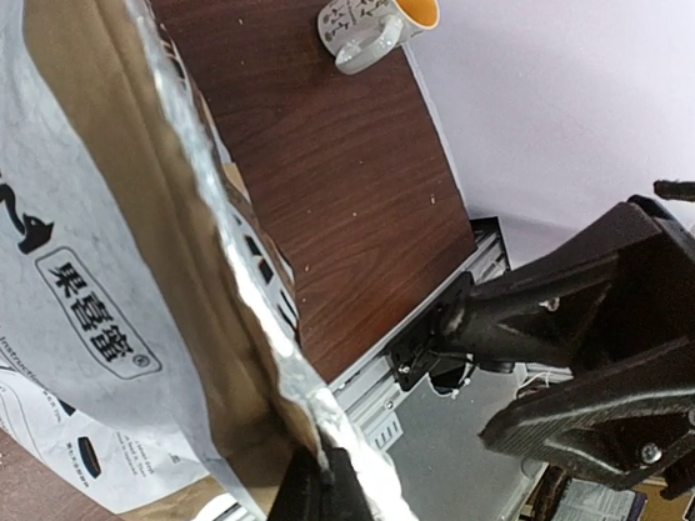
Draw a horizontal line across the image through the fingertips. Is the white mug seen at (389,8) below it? No.
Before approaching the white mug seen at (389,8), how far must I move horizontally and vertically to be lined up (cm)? The move is 6.8 cm to the right and 15.2 cm up.
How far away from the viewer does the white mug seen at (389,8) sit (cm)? Approximately 36.8 cm.
